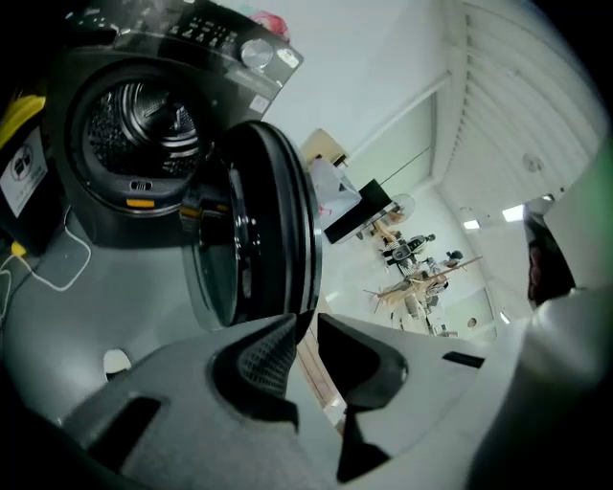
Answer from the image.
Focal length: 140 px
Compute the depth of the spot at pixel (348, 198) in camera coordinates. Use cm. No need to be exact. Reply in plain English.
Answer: From the lens, the spot at pixel (348, 198) is about 146 centimeters away.
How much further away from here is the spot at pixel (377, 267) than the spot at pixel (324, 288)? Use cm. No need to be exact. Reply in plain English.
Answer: In this image, the spot at pixel (377, 267) is behind the spot at pixel (324, 288) by roughly 139 centimeters.
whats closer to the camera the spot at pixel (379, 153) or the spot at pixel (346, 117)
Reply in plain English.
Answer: For the spot at pixel (379, 153) versus the spot at pixel (346, 117), closer to the camera is the spot at pixel (346, 117).
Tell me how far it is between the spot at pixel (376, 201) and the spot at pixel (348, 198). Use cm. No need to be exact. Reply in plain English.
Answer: In the real scene, the spot at pixel (376, 201) and the spot at pixel (348, 198) are separated by 55 centimeters, point to point.
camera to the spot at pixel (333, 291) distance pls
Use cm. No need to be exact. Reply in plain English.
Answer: Seen from the camera, the spot at pixel (333, 291) lies at a depth of 163 centimeters.
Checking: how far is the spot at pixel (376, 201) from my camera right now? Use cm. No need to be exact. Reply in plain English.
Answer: In camera coordinates, the spot at pixel (376, 201) has a depth of 173 centimeters.
